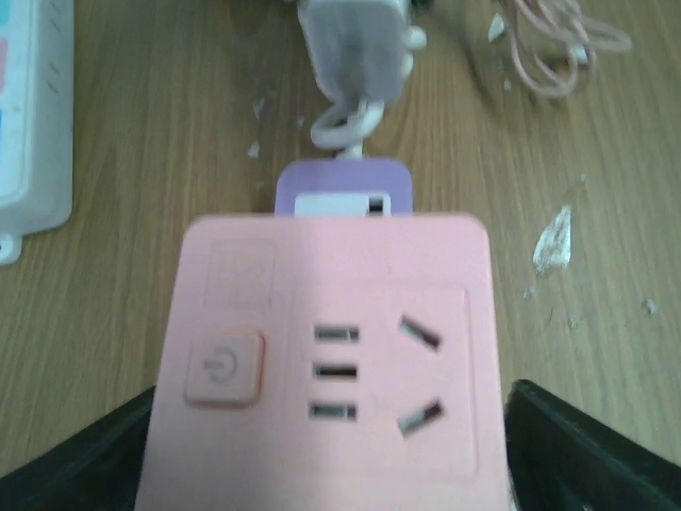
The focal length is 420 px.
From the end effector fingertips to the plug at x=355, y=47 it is 9.7 centimetres.
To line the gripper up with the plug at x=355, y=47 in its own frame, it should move 0.4 centimetres right and 7.6 centimetres up.
